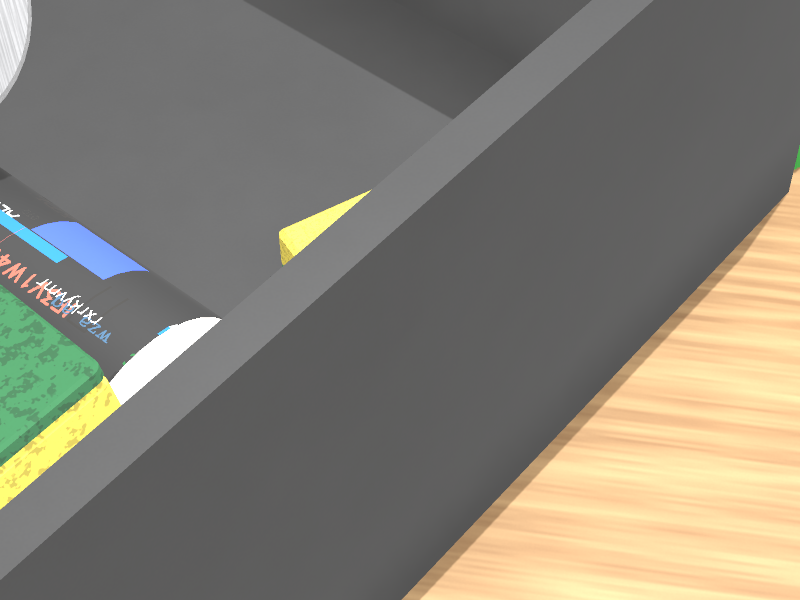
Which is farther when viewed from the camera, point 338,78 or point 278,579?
point 338,78

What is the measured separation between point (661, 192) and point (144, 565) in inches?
8.74

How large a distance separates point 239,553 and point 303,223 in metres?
0.196

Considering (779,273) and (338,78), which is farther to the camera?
(338,78)

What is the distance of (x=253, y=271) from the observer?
617 mm

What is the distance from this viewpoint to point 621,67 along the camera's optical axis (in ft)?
1.510

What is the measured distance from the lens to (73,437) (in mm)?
452

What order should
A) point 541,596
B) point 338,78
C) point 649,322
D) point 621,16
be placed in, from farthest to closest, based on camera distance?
point 338,78, point 649,322, point 541,596, point 621,16

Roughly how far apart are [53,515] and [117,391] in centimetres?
13.9

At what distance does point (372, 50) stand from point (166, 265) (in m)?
0.136

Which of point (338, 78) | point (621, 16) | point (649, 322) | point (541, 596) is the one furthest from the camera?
point (338, 78)

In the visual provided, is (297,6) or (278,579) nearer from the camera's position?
(278,579)

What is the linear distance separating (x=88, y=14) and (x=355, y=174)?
14.5cm

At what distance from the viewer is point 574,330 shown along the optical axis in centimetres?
53.4

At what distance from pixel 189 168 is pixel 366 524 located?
0.708 feet

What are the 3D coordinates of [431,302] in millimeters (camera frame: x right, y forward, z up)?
(8, 440, -1)

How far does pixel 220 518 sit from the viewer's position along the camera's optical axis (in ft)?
1.334

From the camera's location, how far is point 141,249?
62.4 centimetres

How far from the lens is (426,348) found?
45.2cm

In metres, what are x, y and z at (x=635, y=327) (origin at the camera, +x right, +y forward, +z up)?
(0.080, 0.580, -0.009)

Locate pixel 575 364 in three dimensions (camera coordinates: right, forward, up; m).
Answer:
(0.056, 0.551, -0.021)

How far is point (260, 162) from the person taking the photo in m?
0.652

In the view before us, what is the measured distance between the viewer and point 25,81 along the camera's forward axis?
0.682 meters
